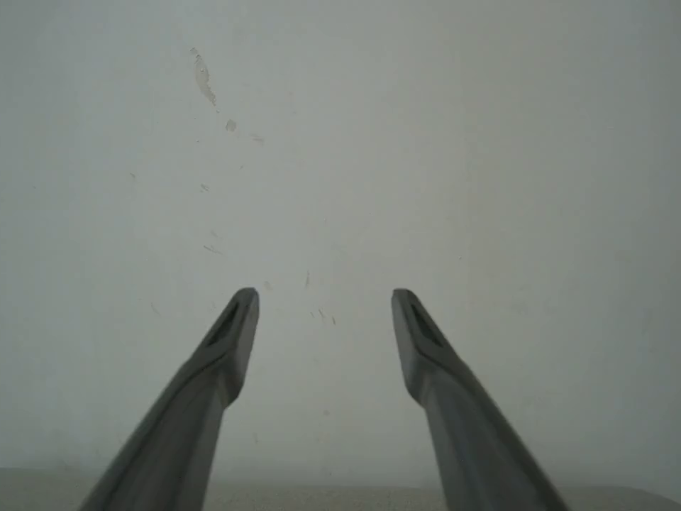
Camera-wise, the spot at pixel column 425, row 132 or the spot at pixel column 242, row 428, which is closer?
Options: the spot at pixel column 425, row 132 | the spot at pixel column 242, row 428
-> the spot at pixel column 425, row 132
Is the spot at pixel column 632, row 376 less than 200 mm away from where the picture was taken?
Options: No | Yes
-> No
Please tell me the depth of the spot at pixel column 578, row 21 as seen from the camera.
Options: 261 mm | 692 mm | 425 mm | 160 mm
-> 425 mm
